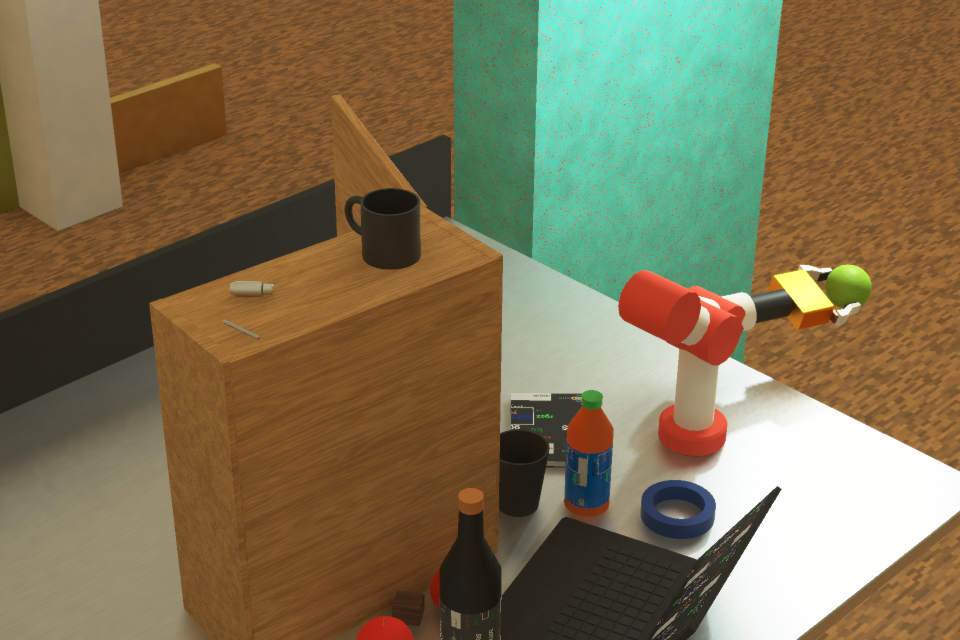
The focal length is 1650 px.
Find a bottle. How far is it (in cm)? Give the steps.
Location: (588, 458)
Edge pixels: (566, 452), (611, 454)
Apparent span = sqrt((611 - 566)^2 + (454 - 452)^2) = 45 px
True span ≈ 6.4 cm
Depth = focal length * true span / apparent span = 1650 * 6.4 / 45 = 234.7 cm
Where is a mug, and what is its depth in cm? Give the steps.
Location: (388, 227)
Edge pixels: (381, 189), (384, 268)
Apparent span = sqrt((384 - 381)^2 + (268 - 189)^2) = 79 px
True span ≈ 10.4 cm
Depth = focal length * true span / apparent span = 1650 * 10.4 / 79 = 217.2 cm
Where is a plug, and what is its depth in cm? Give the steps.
Location: (251, 289)
Edge pixels: (230, 289), (273, 289)
Apparent span = 273 - 230 = 43 px
True span ≈ 5.1 cm
Depth = focal length * true span / apparent span = 1650 * 5.1 / 43 = 195.7 cm
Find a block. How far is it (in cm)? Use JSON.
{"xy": [408, 607], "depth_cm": 218.8}
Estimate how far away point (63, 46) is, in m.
4.600
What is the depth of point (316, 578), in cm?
210.7
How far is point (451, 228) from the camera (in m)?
2.138
